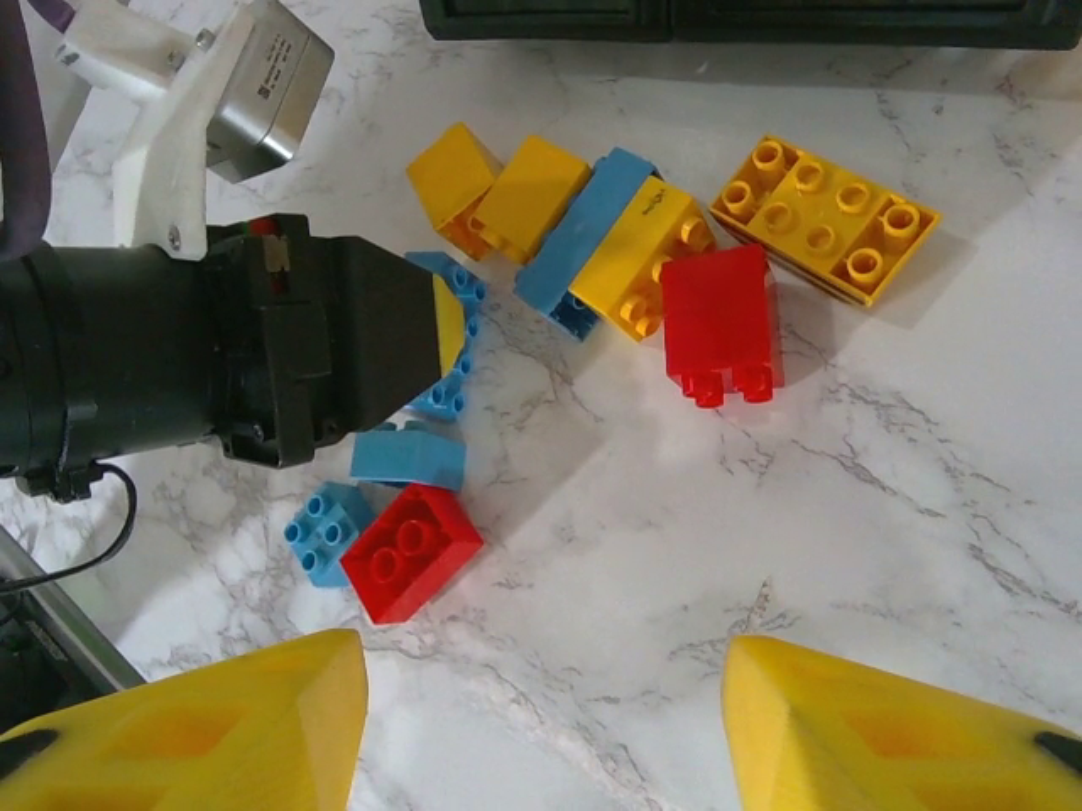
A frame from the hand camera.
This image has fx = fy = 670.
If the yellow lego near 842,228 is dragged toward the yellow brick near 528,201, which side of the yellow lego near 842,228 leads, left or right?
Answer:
left
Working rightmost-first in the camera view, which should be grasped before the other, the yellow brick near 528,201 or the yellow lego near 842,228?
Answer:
the yellow lego
